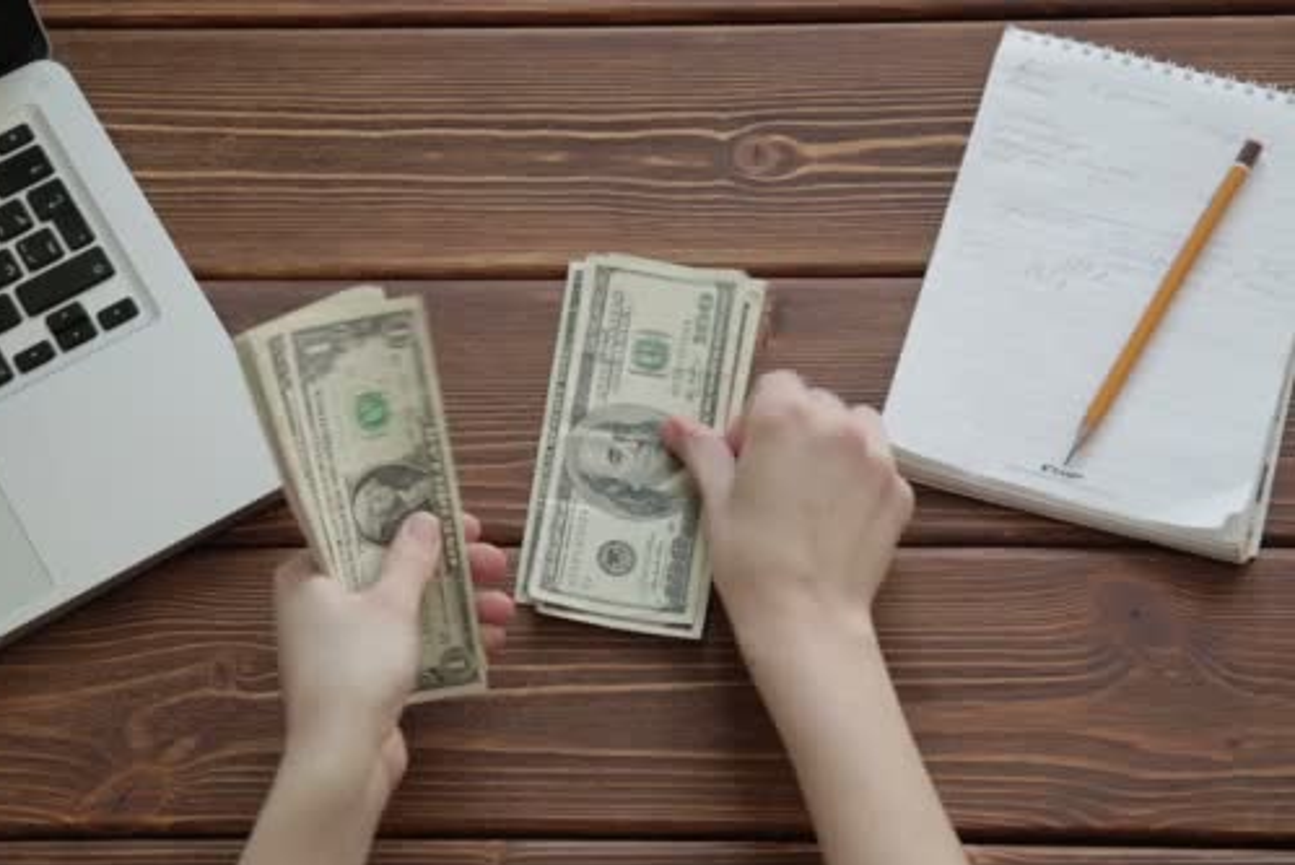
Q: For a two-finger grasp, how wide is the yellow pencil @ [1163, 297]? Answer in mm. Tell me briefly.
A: The span of the yellow pencil @ [1163, 297] from edge to edge is 7 mm.
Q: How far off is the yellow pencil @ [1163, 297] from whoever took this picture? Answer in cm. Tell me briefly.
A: Seen from the camera, the yellow pencil @ [1163, 297] lies at a depth of 99.6 cm.
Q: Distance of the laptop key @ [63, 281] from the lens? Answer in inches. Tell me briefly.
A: The camera sees the laptop key @ [63, 281] at a depth of 38.6 in.
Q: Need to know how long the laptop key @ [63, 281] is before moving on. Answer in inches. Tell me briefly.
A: Based on the photo, the length of the laptop key @ [63, 281] is estimated at 1.6 in.
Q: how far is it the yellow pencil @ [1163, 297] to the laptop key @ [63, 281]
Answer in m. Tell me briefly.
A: Measured point to point, the yellow pencil @ [1163, 297] and the laptop key @ [63, 281] are 0.438 m apart.
